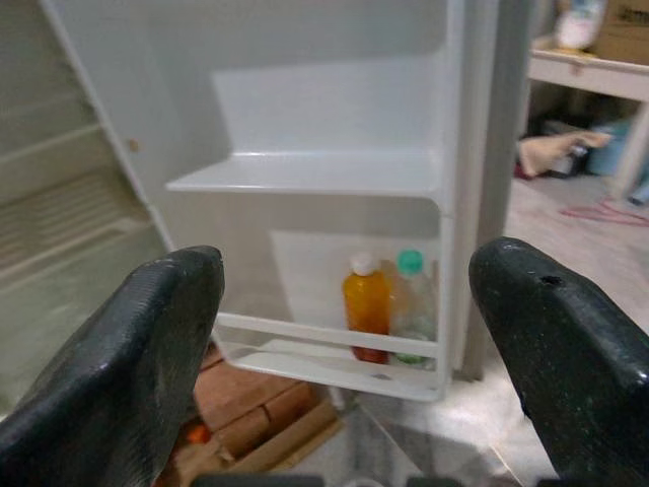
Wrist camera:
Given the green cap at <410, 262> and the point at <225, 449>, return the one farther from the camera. the point at <225, 449>
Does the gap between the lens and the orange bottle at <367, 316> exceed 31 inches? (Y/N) N
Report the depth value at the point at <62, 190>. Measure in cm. around 83 centimeters
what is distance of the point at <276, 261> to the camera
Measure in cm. around 61 centimeters
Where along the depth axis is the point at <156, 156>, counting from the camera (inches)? around 19 inches
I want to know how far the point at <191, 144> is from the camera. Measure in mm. around 494 millimeters
